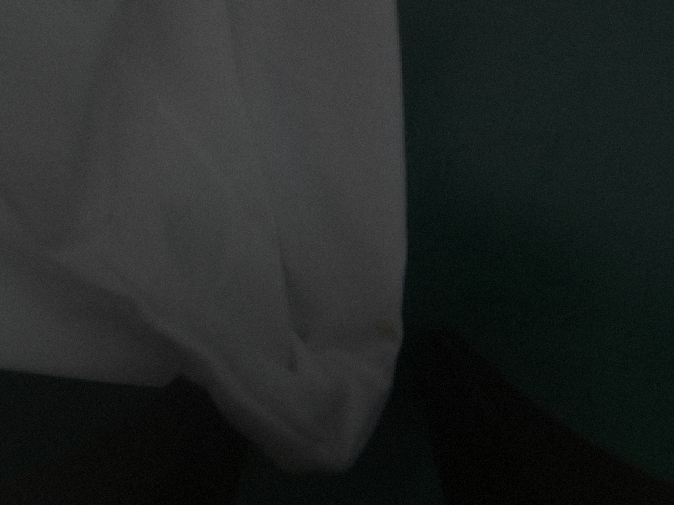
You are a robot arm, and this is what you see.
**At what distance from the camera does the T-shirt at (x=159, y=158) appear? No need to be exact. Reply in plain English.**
Roughly 0.10m from the viewpoint.

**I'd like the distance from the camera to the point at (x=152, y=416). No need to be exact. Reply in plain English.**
Approximately 0.08m.

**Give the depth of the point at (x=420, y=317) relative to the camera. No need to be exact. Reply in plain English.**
Depth: 0.12m.

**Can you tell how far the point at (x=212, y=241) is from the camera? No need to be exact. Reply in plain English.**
The camera is 0.10m from the point at (x=212, y=241).

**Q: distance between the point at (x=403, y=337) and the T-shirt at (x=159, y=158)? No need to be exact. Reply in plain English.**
Roughly 0.06m.

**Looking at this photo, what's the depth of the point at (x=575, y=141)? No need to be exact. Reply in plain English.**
The depth is 0.10m.

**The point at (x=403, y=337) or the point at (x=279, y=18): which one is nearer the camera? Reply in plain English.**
The point at (x=279, y=18) is closer.

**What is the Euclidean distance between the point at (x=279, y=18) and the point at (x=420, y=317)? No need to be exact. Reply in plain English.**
It comes to 0.07m.

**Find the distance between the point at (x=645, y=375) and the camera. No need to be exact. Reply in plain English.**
The point at (x=645, y=375) sits about 0.12m away.

